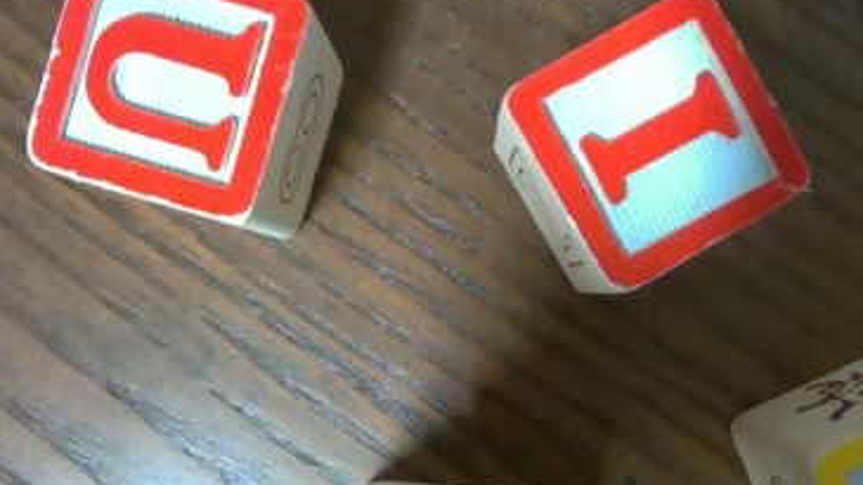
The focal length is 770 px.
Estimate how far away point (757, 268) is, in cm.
12.9
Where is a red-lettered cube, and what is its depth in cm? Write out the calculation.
Location: (644, 145)
Edge pixels: (587, 43), (704, 248)
Apparent size = sqrt((704 - 587)**2 + (248 - 43)**2) = 236 px
Actual size ~ 3.0 cm
Distance from the camera = focal length * actual size / apparent size = 770 * 3.0 / 236 = 9.8 cm
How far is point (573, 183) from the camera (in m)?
0.097
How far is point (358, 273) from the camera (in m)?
0.127
